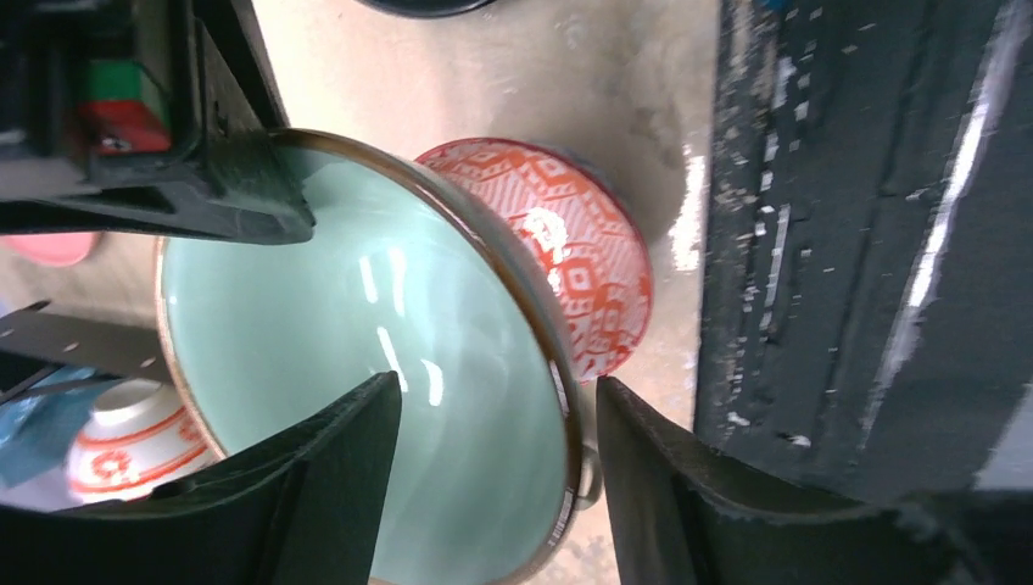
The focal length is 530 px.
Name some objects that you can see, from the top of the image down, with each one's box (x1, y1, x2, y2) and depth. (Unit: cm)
1. red patterned plate: [418, 138, 653, 381], 18.6 cm
2. red and white bowl: [66, 380, 214, 505], 39.5 cm

